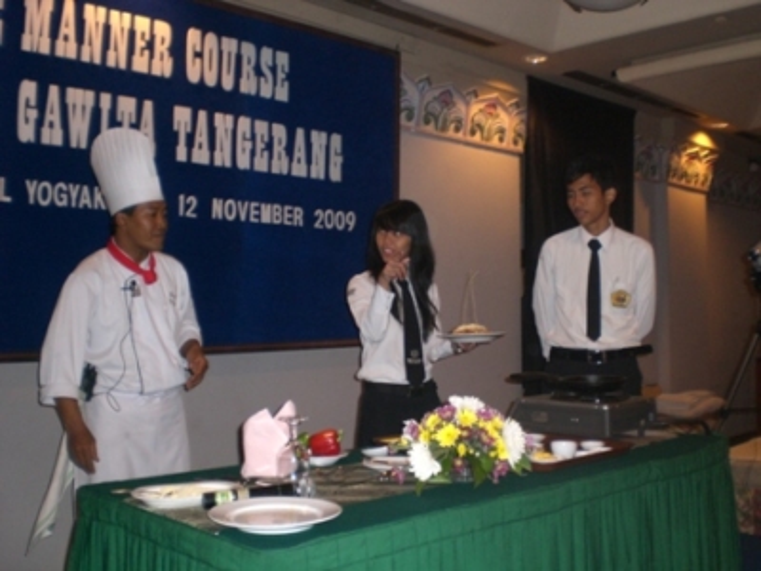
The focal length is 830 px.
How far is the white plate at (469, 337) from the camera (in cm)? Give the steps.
Edge pixels: (441, 336), (504, 334)
Actual span: about 22.2 cm
Span in pixels = sqrt((504 - 441)^2 + (336 - 334)^2) = 63 px
Depth = focal length * actual span / span in pixels = 830 * 22.2 / 63 = 292.5 cm
